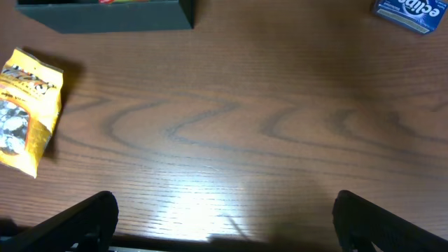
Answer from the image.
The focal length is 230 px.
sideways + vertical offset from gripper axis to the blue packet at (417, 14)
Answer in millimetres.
Shift 244 millimetres to the right and 80 millimetres up.
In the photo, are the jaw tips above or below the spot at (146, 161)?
The jaw tips appear below the spot at (146, 161) in the photo.
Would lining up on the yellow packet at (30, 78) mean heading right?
nope
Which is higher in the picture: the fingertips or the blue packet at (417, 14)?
The blue packet at (417, 14) is higher in the picture.
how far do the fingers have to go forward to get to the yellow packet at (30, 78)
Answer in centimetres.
About 23.6 centimetres, forward only.
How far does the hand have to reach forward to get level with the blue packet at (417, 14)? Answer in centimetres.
Roughly 24.6 centimetres.
